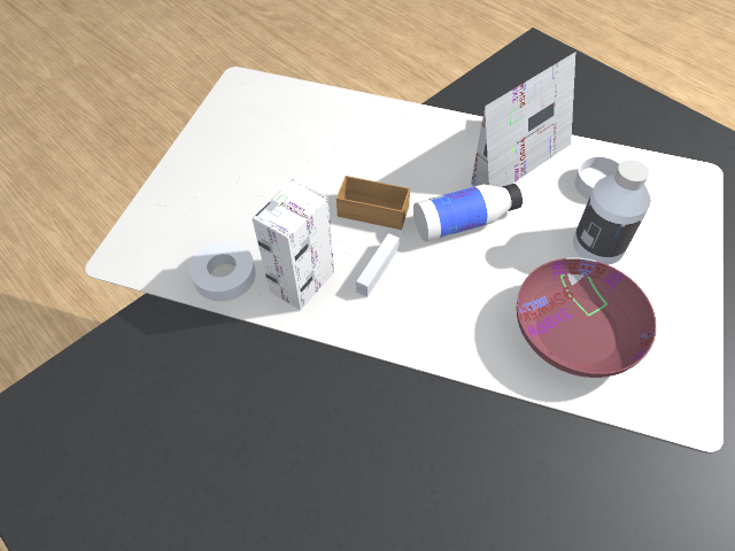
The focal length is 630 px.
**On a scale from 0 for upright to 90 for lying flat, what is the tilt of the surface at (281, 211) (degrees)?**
90

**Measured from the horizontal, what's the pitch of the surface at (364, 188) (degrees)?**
90

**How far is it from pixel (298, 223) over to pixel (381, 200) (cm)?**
20

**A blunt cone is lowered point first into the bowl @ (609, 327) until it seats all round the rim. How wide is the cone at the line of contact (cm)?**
13

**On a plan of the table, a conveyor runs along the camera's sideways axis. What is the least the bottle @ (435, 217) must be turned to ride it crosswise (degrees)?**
72

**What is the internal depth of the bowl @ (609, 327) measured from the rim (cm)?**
3

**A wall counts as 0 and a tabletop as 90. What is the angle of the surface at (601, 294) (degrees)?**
54

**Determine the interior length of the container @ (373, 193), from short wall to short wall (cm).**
8

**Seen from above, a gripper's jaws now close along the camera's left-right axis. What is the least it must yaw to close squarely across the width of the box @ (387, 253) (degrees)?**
29

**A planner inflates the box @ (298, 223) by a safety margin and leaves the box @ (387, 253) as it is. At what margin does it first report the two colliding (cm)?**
3

